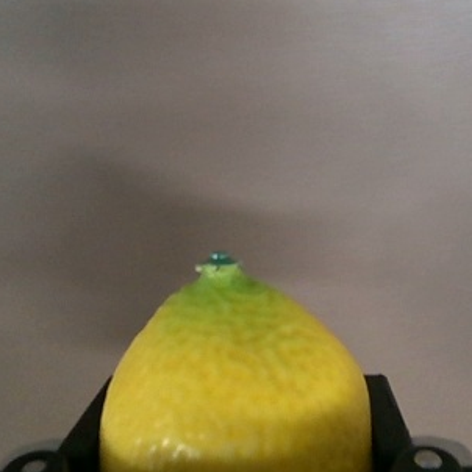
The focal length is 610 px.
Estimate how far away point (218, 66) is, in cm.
23.7
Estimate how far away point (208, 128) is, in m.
0.244
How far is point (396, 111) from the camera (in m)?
0.241
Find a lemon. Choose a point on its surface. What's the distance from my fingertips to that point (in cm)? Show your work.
Where the fingertips would meet: at (248, 397), depth ~ 16.4 cm
Lemon: at (238, 418), depth ~ 10.6 cm
Ahead = object depth - fingertip depth = 10.6 - 16.4 = -5.8 cm
Right of the fingertips ~ 0.2 cm
Down from the fingertips ~ -1.7 cm
Straight-line distance = sqrt(ahead**2 + right**2 + down**2) = sqrt((-5.8)**2 + 0.2**2 + (-1.7)**2) = 6.0 cm
